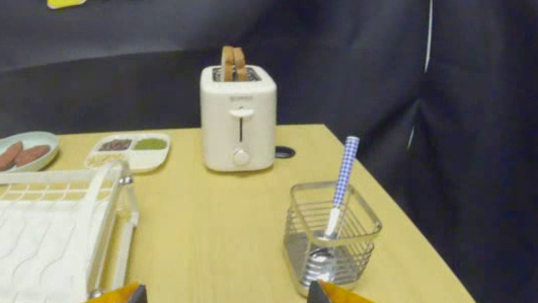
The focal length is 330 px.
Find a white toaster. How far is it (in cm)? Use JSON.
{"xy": [236, 101], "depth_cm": 50.6}
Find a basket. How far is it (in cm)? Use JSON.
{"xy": [326, 258], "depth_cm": 28.4}
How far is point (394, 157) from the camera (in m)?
0.983
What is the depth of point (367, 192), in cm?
49.6
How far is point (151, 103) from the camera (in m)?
0.819
